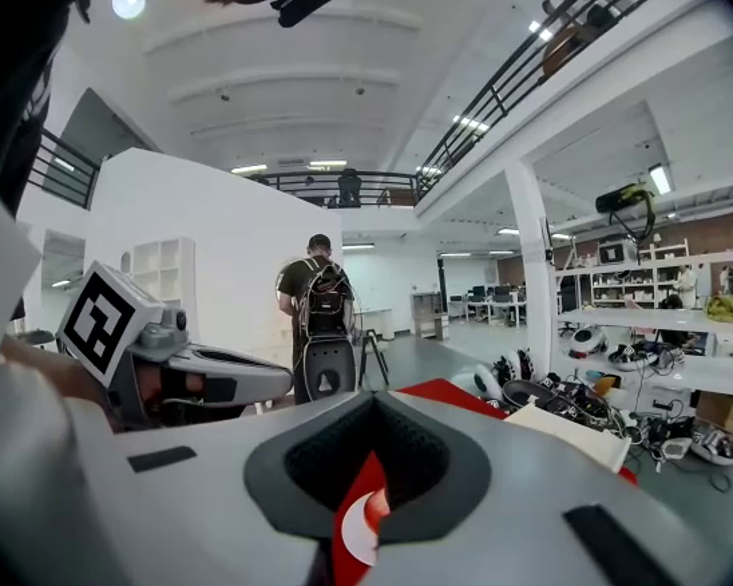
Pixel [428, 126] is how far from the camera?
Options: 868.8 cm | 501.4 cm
501.4 cm
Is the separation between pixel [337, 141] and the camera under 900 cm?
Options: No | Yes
Yes
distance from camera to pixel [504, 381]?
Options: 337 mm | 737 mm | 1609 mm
1609 mm
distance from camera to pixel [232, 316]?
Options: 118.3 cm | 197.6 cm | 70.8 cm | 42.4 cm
197.6 cm
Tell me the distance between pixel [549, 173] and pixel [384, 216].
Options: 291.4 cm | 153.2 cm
291.4 cm
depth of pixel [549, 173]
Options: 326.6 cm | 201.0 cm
201.0 cm
